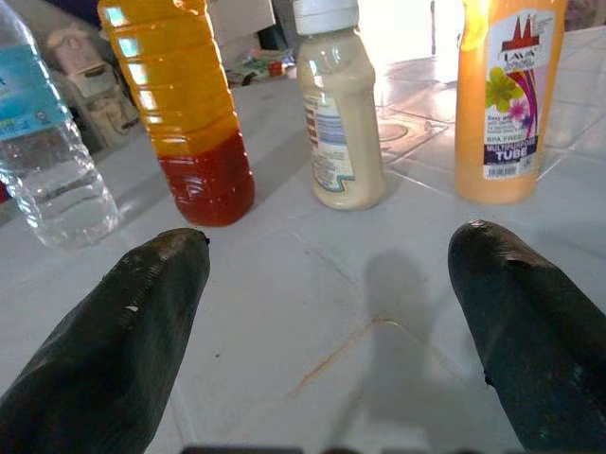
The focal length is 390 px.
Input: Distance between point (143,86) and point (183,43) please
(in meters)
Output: About 0.038 meters apart.
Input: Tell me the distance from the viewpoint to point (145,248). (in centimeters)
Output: 8.0 centimeters, roughly.
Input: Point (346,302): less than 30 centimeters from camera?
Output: Yes
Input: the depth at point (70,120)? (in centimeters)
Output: Roughly 31.1 centimeters.
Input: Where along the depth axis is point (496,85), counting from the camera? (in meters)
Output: Depth: 0.213 meters.
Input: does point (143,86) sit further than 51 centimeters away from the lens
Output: No
